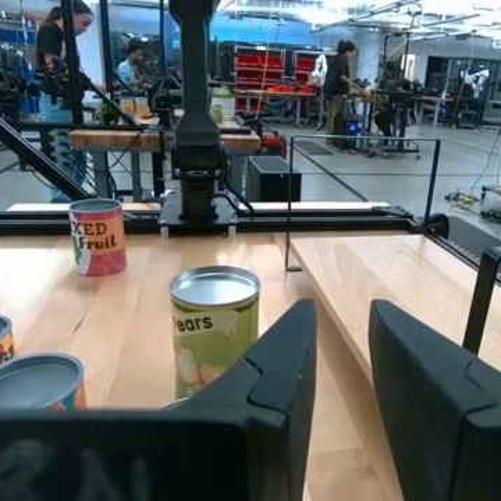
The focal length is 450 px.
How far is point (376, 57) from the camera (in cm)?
433.2
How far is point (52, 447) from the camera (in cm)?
3.3
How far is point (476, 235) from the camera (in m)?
3.494
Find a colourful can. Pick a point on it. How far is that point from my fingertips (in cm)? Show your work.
Where the fingertips would meet: pixel (344, 327), depth ≈ 10.9 cm
Colourful can: pixel (96, 215), depth ≈ 54.2 cm
Ahead = object depth - fingertip depth = 54.2 - 10.9 = 43.3 cm
Right of the fingertips ≈ -25.7 cm
Down from the fingertips ≈ -6.1 cm
Straight-line distance = √(ahead² + right² + down²) = √(43.3² + (-25.7)² + (-6.1)²) = 50.7 cm
